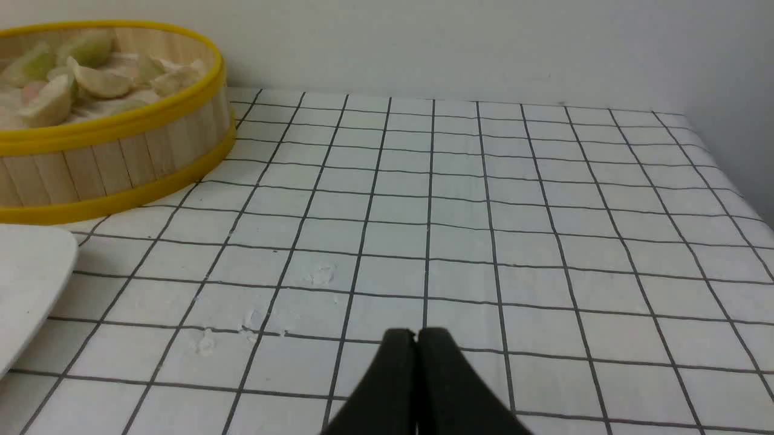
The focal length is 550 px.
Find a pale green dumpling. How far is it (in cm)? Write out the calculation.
Pixel: (31, 67)
Opposite edges: (11, 84), (52, 53)
Size in pixels = sqrt((52 - 11)^2 + (84 - 53)^2) = 51 px
Physical size: about 4.4 cm
Depth = focal length * physical size / size in pixels = 550 * 4.4 / 51 = 47.5 cm
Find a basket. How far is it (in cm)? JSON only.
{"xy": [84, 170], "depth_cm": 37.4}
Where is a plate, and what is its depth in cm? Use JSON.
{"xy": [39, 248], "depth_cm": 33.5}
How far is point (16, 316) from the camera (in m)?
0.294
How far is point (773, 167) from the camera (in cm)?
62.8
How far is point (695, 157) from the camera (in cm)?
51.4
